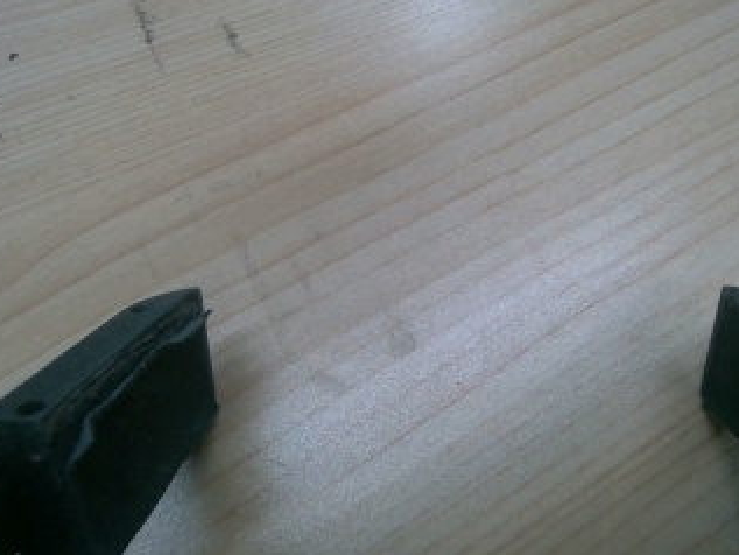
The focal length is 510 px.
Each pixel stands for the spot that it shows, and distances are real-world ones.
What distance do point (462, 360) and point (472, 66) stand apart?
0.082 m

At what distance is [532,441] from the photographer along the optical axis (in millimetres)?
92

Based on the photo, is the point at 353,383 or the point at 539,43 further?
the point at 539,43

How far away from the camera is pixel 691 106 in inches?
4.92

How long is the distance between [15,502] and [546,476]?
0.257ft

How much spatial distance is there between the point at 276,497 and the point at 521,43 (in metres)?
0.129

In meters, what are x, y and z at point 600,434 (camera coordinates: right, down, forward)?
(0.043, 0.030, 0.092)

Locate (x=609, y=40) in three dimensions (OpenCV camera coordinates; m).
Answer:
(0.067, -0.066, 0.137)

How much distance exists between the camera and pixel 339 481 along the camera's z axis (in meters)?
0.092

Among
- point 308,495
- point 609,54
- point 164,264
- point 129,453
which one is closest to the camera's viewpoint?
point 129,453

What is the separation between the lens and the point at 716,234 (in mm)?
108

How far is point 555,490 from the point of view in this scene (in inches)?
3.48

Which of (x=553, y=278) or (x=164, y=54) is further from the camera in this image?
(x=164, y=54)

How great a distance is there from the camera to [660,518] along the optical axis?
8.5 centimetres

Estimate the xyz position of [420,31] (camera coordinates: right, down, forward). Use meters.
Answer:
(0.015, -0.070, 0.142)

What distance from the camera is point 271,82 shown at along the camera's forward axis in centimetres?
13.6

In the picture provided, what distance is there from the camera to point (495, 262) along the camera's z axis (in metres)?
0.109

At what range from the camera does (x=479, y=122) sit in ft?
0.414

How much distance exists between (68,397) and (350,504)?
0.051 meters

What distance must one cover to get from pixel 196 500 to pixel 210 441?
0.033 feet

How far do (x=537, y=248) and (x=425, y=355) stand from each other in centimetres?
3.5

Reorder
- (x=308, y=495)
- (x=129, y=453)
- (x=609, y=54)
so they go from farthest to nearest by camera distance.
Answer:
(x=609, y=54), (x=308, y=495), (x=129, y=453)

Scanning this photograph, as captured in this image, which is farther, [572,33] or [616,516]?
[572,33]
